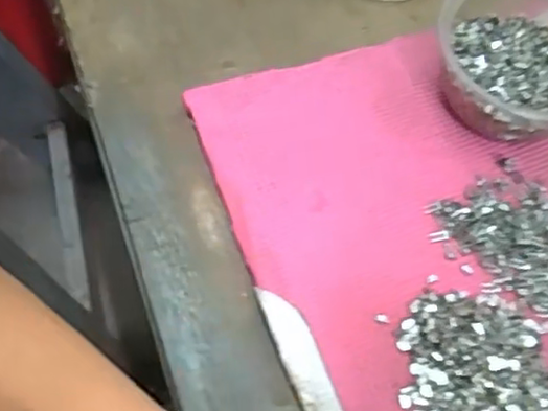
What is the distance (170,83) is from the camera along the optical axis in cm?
47.5

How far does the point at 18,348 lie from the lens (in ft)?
1.095

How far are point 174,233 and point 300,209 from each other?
7.7 centimetres

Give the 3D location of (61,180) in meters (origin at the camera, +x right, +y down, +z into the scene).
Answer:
(-0.310, -0.038, 1.046)

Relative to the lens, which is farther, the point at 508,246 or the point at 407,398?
the point at 508,246

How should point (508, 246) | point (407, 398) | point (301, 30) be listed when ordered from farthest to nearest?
point (301, 30) → point (508, 246) → point (407, 398)

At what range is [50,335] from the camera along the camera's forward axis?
0.343m

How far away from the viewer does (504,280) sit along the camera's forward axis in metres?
0.414

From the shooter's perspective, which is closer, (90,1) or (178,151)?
(178,151)

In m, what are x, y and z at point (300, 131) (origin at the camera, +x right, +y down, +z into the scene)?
(0.017, -0.047, 0.448)

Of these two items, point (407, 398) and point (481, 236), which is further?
point (481, 236)

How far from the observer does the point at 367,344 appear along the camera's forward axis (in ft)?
1.297

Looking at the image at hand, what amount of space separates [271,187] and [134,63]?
5.31 inches

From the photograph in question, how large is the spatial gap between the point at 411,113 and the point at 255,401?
0.209 m

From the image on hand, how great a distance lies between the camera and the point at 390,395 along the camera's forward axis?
38.4 cm

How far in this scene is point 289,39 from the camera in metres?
0.497

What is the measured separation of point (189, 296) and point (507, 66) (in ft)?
0.807

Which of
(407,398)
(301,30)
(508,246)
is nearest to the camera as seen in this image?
(407,398)

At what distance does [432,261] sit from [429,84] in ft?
0.425

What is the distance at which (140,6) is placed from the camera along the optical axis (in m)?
0.499

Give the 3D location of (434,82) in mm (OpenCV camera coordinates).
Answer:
(109, -84, 478)

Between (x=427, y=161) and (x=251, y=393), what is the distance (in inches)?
7.10

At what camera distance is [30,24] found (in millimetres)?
1204
